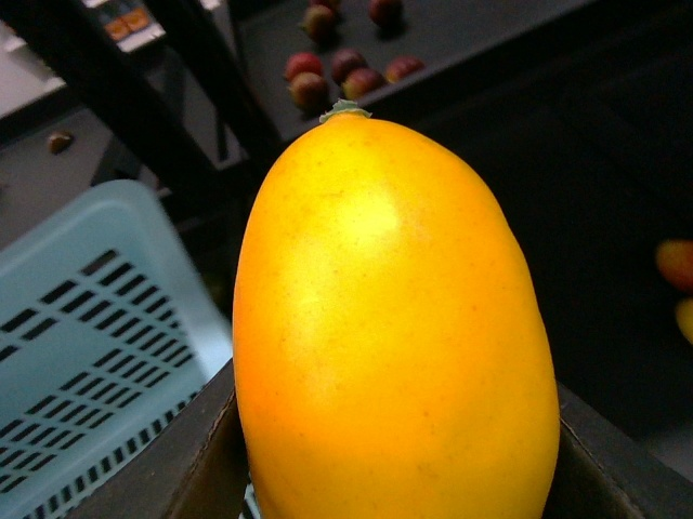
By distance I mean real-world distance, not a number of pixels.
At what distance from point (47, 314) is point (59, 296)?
0.015 m

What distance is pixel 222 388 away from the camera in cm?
7.8

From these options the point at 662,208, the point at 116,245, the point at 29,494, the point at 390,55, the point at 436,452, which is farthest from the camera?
the point at 390,55

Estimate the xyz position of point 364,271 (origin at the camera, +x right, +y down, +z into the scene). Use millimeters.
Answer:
(2, 1, 62)

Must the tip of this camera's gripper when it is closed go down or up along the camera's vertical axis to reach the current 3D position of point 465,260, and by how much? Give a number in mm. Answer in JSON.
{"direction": "up", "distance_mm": 23}

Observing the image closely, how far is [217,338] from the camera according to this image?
0.625 ft

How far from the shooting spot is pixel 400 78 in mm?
805

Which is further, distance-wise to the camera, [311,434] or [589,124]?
[589,124]

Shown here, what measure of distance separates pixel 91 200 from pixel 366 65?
0.760m

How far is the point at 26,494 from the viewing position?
373 millimetres

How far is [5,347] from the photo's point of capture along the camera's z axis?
0.275 m

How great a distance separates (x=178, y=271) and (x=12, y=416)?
22.1 cm

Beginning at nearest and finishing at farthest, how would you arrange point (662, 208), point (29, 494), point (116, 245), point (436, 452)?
1. point (436, 452)
2. point (116, 245)
3. point (29, 494)
4. point (662, 208)

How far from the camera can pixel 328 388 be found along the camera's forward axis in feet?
0.196

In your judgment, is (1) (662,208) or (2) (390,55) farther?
(2) (390,55)

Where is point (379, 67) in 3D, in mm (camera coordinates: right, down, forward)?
(69, -418, 909)

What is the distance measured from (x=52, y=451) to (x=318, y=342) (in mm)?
417

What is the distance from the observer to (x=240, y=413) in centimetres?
7.2

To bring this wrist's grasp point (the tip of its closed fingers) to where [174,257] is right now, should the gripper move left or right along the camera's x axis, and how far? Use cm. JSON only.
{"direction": "left", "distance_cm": 9.4}

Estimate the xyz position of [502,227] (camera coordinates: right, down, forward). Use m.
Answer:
(0.026, -0.006, 0.072)

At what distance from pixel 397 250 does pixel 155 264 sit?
0.185 metres

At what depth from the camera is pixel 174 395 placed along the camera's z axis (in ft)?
1.260

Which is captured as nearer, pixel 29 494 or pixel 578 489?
pixel 578 489

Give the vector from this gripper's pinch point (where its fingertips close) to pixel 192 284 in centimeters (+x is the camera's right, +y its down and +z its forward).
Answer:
(-8.2, -1.3, 10.6)

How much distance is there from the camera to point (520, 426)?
2.46 inches

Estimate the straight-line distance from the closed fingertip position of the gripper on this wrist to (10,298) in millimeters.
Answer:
258

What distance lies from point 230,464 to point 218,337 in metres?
0.123
